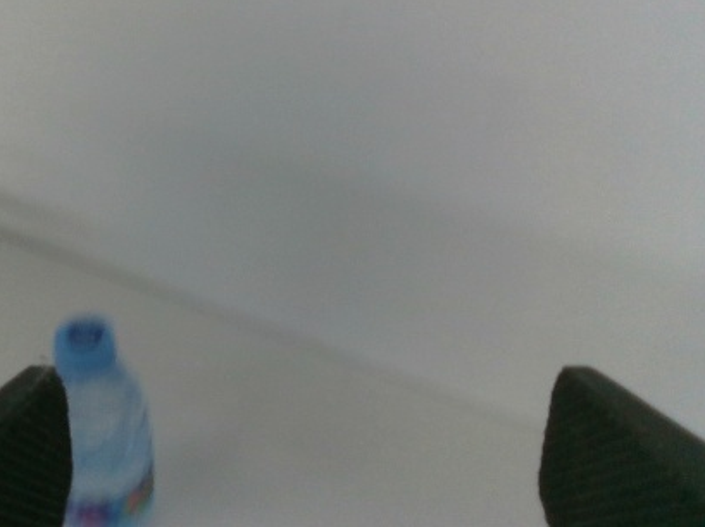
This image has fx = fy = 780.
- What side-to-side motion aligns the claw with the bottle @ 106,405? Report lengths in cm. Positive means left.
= 9.3
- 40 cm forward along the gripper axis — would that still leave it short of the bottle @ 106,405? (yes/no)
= No.
